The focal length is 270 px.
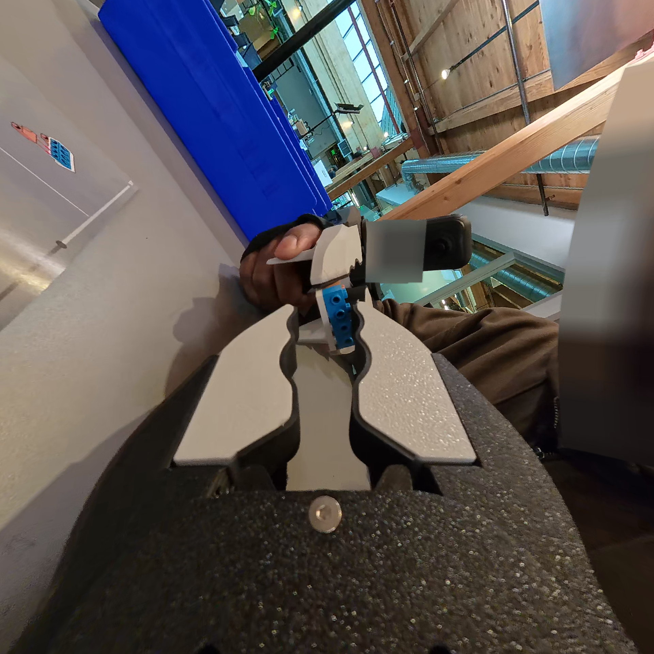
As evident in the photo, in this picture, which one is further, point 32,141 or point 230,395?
point 32,141

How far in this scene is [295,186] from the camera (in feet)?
1.05

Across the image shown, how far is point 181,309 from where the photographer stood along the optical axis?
7.26 inches

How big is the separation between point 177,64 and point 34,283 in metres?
0.34

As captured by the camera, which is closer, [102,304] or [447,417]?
[447,417]

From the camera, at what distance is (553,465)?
25.1cm

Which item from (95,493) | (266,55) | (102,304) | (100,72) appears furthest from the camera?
(266,55)

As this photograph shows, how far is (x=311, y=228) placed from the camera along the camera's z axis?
183mm

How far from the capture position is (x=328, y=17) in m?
1.16

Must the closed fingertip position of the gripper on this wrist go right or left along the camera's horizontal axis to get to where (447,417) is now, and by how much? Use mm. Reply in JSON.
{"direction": "right", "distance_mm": 32}

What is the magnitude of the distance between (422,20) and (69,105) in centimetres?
603.0

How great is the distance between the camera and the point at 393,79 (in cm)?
485.0

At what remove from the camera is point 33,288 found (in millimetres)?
87

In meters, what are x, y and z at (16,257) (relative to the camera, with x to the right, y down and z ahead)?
(-0.097, -0.022, 0.086)

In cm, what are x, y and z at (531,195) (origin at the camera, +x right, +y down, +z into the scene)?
(268.0, -172.0, 359.4)

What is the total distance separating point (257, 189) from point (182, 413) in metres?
0.32

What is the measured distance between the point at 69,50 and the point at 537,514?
0.38 meters

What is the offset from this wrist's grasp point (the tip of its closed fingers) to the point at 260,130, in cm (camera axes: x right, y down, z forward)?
(-7.3, -20.7, 15.8)

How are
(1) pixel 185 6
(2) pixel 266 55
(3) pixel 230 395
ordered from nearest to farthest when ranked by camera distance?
1. (3) pixel 230 395
2. (1) pixel 185 6
3. (2) pixel 266 55

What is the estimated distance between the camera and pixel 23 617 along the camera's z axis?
0.238 ft

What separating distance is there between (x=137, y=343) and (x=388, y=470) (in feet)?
0.46

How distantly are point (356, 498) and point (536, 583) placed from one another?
29 mm

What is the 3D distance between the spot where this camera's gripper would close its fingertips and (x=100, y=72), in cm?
30.3

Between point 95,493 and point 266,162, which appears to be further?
point 266,162

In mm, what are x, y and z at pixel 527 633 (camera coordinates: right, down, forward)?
(27, 42, 38)

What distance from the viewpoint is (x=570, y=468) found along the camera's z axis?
0.24m

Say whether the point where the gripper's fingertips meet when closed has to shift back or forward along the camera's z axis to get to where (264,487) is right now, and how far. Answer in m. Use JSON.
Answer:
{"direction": "back", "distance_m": 0.087}
